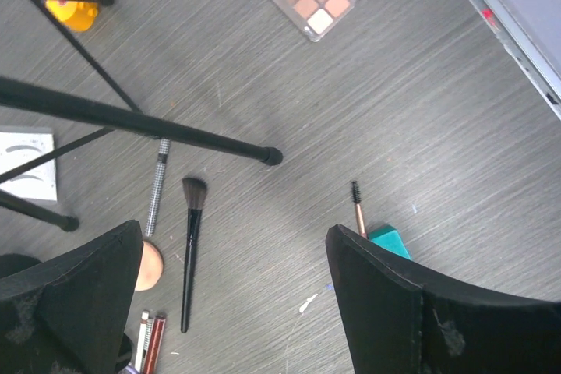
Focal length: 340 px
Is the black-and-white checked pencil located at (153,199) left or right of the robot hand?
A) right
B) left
B

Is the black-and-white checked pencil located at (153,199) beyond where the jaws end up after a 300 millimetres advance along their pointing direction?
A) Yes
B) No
B

